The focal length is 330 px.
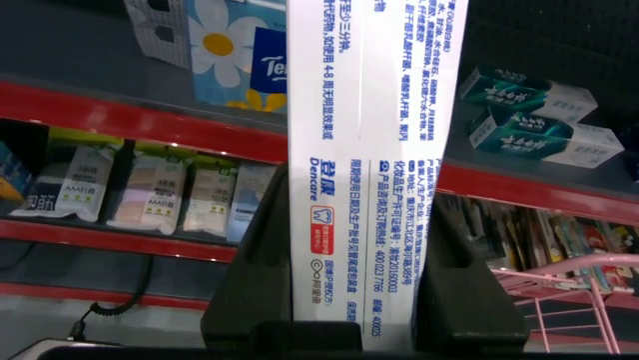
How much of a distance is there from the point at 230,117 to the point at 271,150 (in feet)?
0.20

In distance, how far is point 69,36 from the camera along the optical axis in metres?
0.40

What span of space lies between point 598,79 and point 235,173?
0.81 metres

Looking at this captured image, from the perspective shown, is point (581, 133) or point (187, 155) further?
point (187, 155)

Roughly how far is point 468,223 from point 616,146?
419 millimetres

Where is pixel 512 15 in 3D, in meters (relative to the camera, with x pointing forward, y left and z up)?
(0.581, -0.351, 0.297)

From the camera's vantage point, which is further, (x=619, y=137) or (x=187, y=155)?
(x=187, y=155)

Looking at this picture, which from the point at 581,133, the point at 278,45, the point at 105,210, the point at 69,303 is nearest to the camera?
the point at 278,45

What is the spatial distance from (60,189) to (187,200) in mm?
242

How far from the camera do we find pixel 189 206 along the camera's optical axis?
0.74 meters

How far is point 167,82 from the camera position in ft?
1.29

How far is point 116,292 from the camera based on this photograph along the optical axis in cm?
100.8

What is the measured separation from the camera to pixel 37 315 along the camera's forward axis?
1.02 m

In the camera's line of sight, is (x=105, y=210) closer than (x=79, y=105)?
No

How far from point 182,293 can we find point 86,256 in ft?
1.04

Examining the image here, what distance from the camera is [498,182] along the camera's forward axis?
0.46 metres

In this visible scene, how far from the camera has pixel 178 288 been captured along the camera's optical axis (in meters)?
1.04

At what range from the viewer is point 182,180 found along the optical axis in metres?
0.77

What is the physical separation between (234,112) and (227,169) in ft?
1.45

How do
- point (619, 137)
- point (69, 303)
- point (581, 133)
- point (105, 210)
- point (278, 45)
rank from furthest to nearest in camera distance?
point (69, 303) → point (105, 210) → point (619, 137) → point (581, 133) → point (278, 45)

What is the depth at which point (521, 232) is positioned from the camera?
96.4cm

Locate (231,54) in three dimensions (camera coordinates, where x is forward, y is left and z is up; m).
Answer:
(0.332, 0.084, 0.129)

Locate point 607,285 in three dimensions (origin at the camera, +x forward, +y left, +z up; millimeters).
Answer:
(925, -821, -286)
